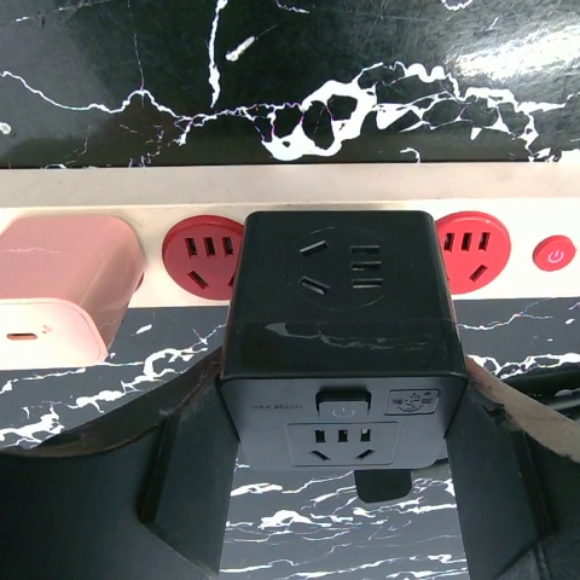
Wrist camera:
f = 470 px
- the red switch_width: 14 mm.
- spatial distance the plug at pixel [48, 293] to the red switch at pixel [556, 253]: 166 mm.
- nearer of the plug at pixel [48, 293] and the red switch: The plug.
